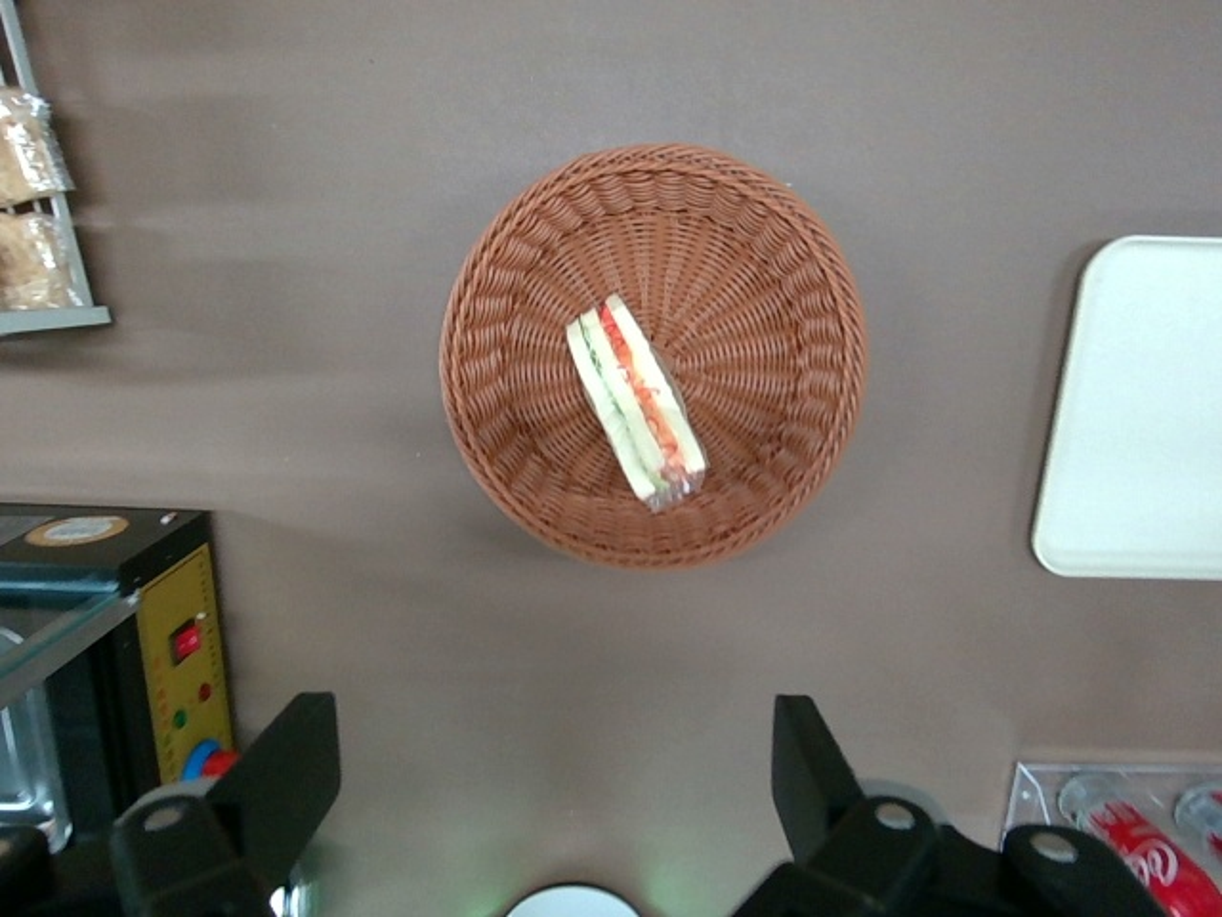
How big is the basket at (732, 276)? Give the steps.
Physical size ≈ 29.2 cm
Edge pixels: (442, 356), (865, 356)
Size in pixels = 865 - 442 = 423 px
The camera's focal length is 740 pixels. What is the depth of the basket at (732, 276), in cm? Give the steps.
Depth = focal length × physical size / size in pixels = 740 × 29.2 / 423 = 51.1 cm
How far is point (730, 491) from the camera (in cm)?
56.8
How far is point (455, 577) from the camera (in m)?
0.614
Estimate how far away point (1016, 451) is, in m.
0.585
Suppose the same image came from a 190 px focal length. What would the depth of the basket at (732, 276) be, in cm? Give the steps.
Depth = focal length × physical size / size in pixels = 190 × 29.2 / 423 = 13.1 cm
